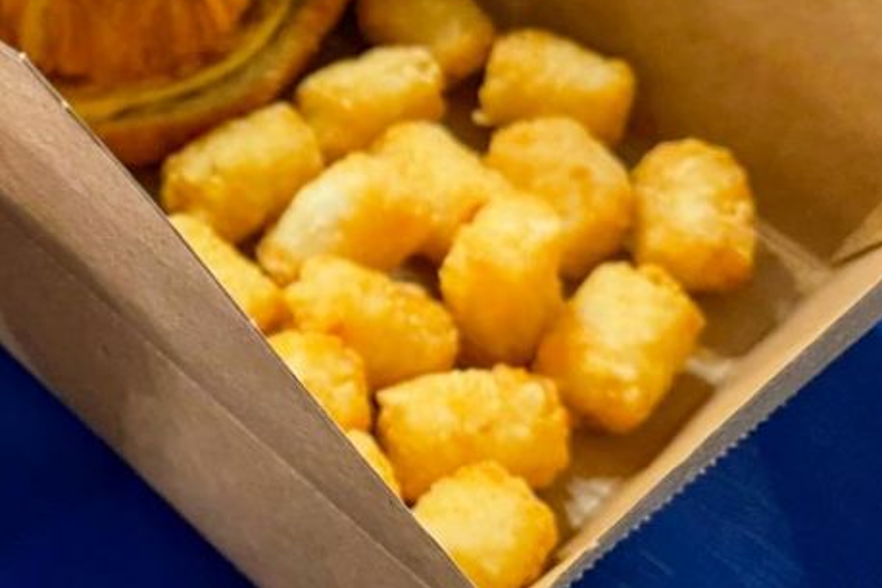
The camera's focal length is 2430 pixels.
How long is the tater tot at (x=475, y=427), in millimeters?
31 mm

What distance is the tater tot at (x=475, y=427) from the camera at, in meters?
0.393 m

